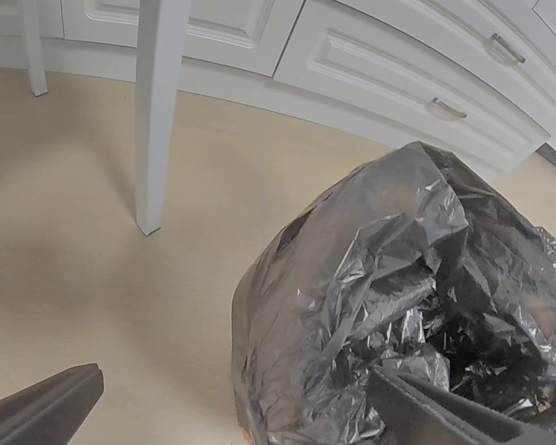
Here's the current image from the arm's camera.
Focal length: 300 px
<question>Does pixel column 134, row 400 or pixel column 343, row 233 sit farther from the camera? Return JSON.</question>
<answer>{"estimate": "pixel column 134, row 400"}</answer>
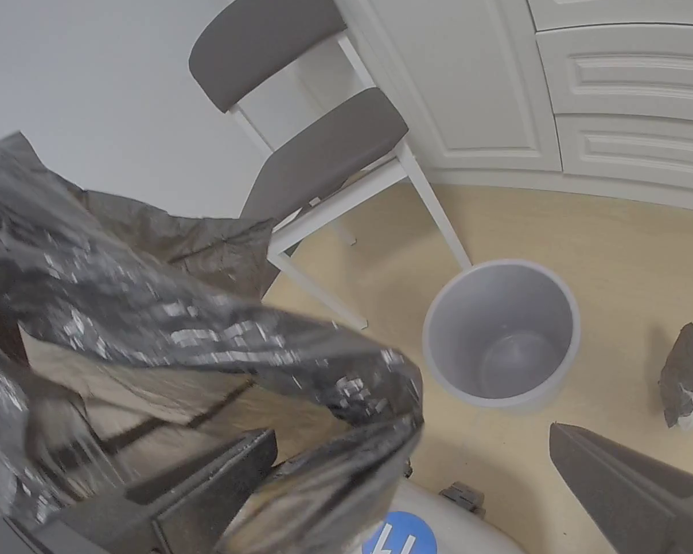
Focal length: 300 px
<question>Does pixel column 569, row 117 or pixel column 277, row 75 sit farther from the camera? Return JSON.</question>
<answer>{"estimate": "pixel column 277, row 75"}</answer>
